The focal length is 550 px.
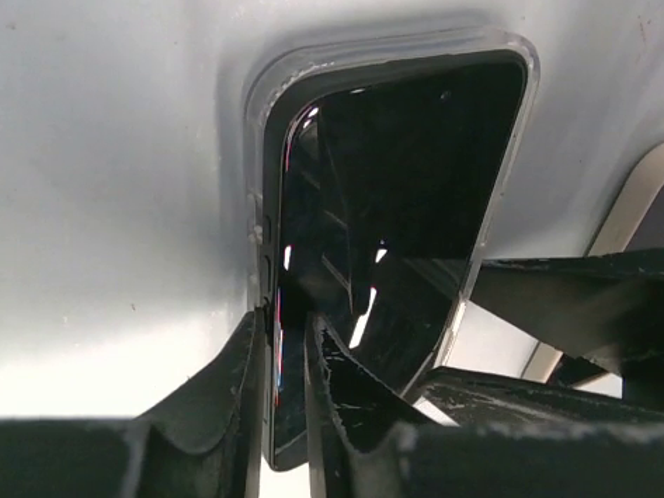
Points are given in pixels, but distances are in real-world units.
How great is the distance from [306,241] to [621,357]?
0.133 meters

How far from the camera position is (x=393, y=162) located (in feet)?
0.435

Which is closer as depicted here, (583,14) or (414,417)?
(414,417)

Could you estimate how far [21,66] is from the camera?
0.308 ft

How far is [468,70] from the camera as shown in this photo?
127 millimetres

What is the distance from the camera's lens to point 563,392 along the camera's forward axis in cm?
15.8

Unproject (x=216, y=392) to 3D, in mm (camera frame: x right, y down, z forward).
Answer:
(-19, 24, 89)

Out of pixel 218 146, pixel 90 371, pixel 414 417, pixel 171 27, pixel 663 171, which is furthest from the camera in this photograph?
pixel 663 171

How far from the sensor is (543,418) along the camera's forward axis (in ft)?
0.526

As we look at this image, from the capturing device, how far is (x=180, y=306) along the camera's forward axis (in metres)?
0.148

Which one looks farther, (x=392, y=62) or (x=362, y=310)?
(x=362, y=310)

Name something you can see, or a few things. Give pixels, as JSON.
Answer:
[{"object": "clear phone case", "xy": [388, 48]}]

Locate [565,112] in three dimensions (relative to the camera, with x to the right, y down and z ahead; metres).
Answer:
(0.073, -0.043, 0.178)

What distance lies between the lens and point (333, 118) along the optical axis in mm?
118

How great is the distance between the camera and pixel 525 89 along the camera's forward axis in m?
0.140

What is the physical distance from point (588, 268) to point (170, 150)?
136 mm

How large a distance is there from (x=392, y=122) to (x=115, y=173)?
62 millimetres

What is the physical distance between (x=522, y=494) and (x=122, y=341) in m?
0.133
